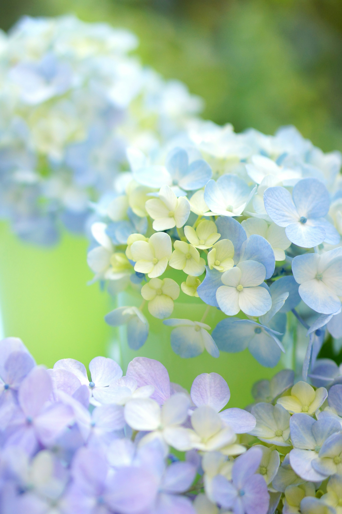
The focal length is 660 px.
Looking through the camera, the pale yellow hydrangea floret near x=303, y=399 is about 0.308 metres away.
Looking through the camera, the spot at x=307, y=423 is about 0.292 metres away.
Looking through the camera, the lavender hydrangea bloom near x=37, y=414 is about 0.265 metres away.
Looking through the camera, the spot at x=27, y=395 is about 0.267 metres away.
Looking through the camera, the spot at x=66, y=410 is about 0.265 metres away.
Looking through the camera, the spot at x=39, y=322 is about 0.440 metres away.
